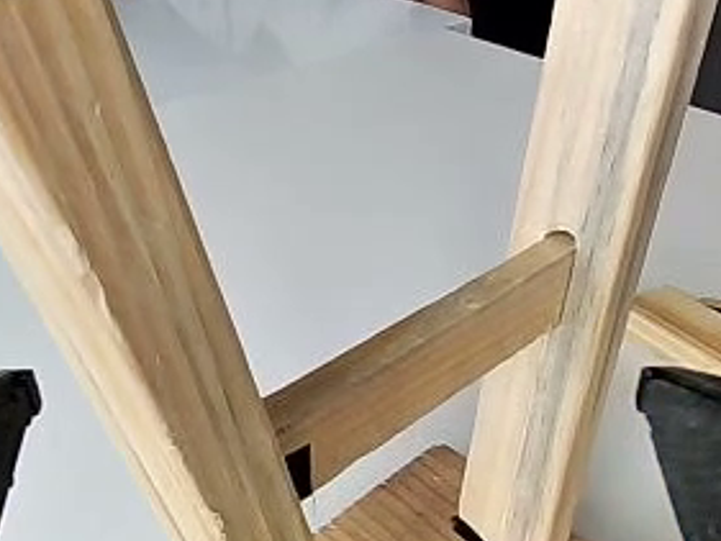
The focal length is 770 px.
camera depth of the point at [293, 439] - 16 cm
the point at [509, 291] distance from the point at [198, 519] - 10 cm
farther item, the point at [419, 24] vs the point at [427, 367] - the point at [419, 24]
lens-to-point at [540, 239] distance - 23 cm
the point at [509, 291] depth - 21 cm
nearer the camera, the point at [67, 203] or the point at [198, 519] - the point at [67, 203]
